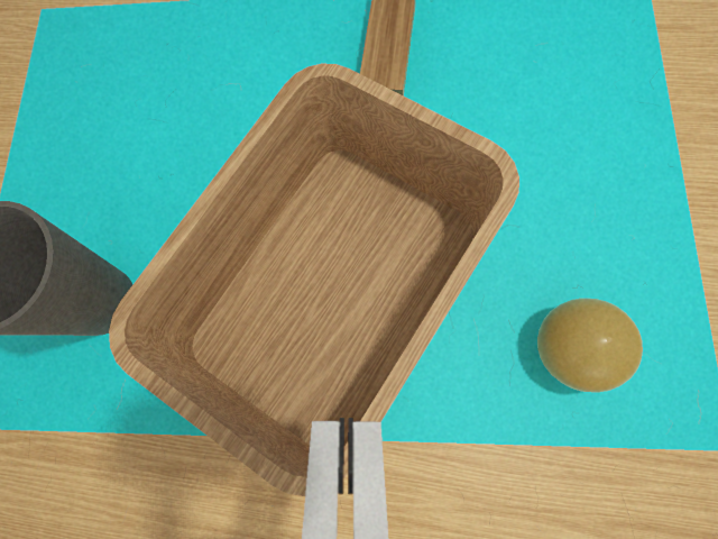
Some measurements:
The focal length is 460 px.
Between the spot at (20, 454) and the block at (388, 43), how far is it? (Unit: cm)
~36.7 cm

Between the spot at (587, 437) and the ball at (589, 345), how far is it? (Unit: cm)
~7.1 cm

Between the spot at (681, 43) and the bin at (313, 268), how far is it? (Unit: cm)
~30.8 cm

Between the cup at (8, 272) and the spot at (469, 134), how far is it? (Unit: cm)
~27.3 cm

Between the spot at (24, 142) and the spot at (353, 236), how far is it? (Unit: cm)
~27.0 cm

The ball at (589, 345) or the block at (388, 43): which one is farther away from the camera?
The block

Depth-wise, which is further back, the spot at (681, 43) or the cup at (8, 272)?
The spot at (681, 43)

